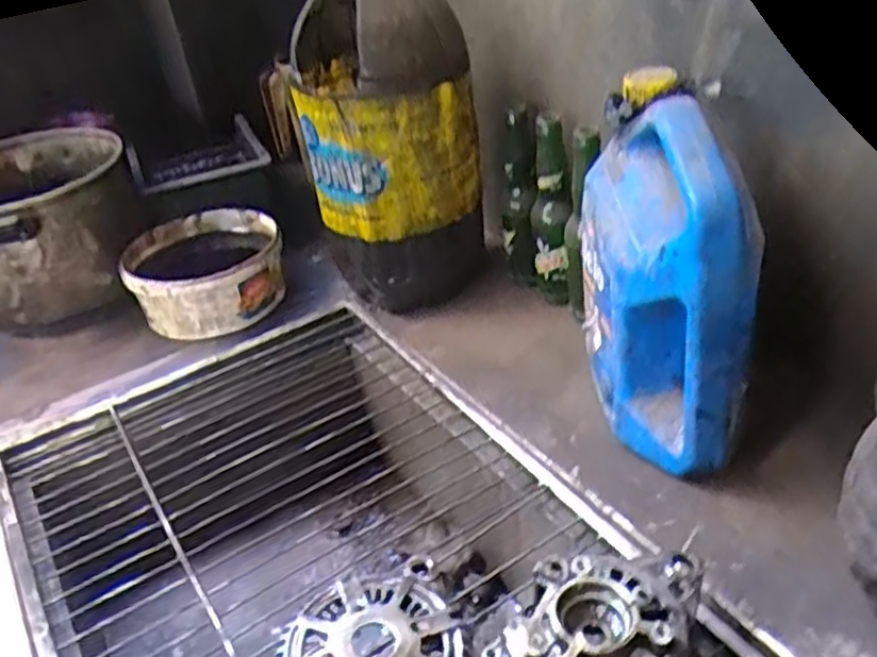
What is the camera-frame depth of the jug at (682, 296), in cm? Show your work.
Edge pixels: (672, 68), (672, 475)
Real size parallel to the image plane ≈ 33.2 cm
Size in the image = 475 − 68 = 407 px
Focal length ≈ 760 px
Distance = focal length × real size ÷ size in the image = 760 × 33.2 ÷ 407 = 62.0 cm
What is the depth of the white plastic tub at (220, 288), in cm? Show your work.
Edge pixels: (119, 275), (284, 275)
Real size parallel to the image plane ≈ 20.1 cm
Size in the image = 284 − 119 = 165 px
Distance = focal length × real size ÷ size in the image = 760 × 20.1 ÷ 165 = 92.6 cm
